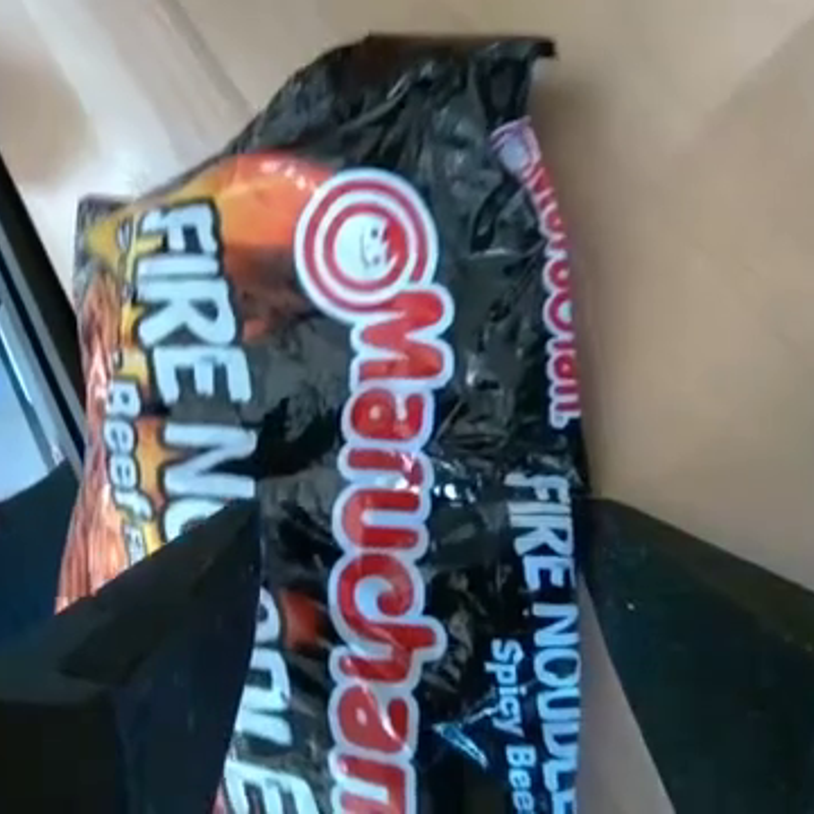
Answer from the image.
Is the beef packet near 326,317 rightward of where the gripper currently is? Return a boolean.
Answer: false
